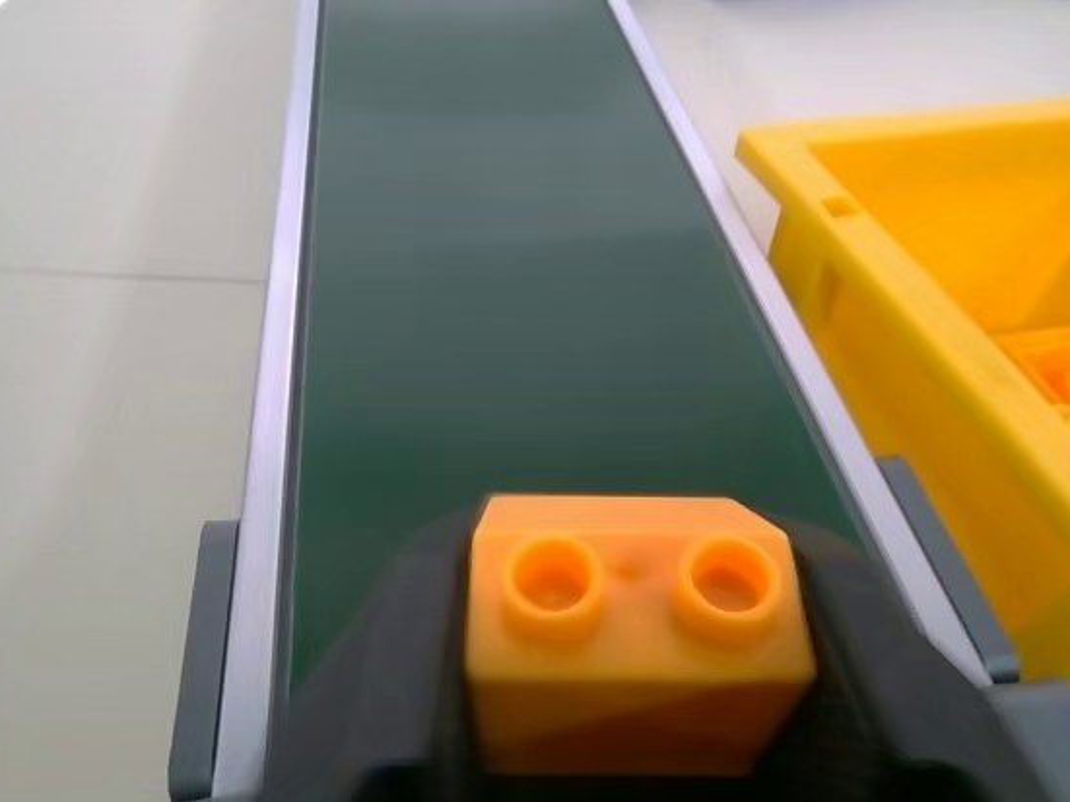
[INFO] width (the block near (639, 639)): 3.0 cm.
